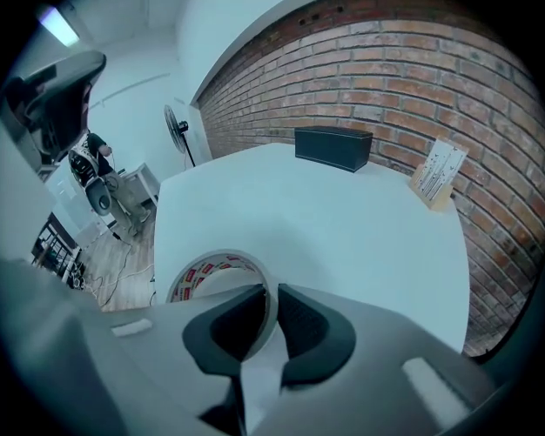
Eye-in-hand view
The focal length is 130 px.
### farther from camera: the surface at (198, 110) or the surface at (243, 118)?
The surface at (198, 110)

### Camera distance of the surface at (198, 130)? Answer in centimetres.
212.6 cm

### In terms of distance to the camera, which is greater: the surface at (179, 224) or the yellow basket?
Can't see any yellow basket

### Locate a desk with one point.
(341, 224)

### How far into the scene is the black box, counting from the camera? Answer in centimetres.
31.0 cm

